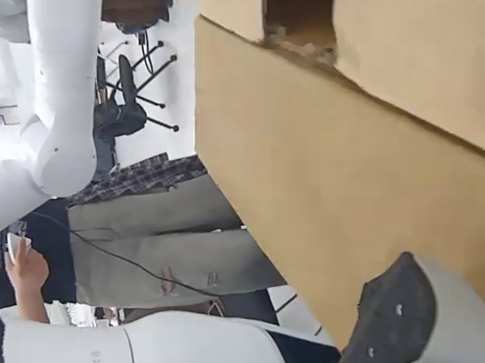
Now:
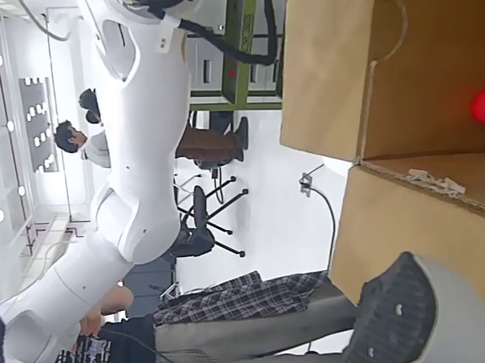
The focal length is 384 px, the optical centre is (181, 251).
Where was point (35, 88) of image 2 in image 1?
out of view
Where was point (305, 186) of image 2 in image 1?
hidden
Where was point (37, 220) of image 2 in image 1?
out of view
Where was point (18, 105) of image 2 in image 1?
out of view
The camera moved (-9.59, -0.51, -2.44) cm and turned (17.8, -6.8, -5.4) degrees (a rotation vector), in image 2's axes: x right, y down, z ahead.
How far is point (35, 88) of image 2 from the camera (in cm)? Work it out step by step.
In image 1: out of view, so can't triangulate
Estimated depth ≈ 632.3 cm
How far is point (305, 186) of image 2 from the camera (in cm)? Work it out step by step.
In image 1: hidden, so can't triangulate
Estimated depth ≈ 208.3 cm
